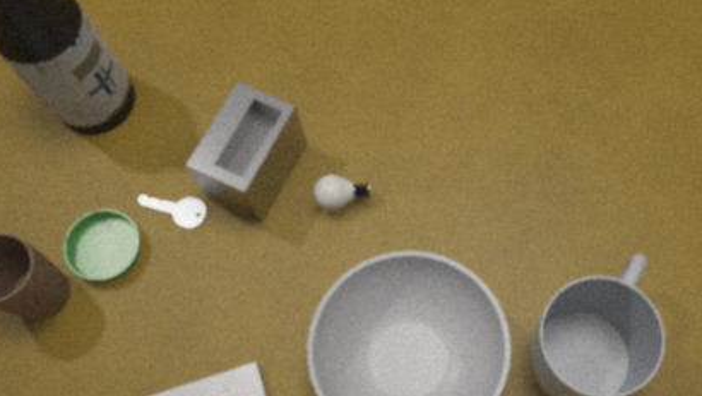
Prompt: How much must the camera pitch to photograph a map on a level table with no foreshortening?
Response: 23 degrees.

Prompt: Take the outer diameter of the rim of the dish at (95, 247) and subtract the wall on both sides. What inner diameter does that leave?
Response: 5.0 cm.

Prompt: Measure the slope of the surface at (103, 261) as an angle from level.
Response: 0 degrees.

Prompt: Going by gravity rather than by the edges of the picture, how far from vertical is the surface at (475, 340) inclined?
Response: 43 degrees.

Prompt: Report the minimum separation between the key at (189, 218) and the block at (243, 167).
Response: 0.5 cm.

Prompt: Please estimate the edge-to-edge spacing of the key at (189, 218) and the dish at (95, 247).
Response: 1.5 cm.

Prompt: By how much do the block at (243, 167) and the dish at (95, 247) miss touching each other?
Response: 5.3 cm.

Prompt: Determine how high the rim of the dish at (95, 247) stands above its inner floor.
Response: 1.0 cm.

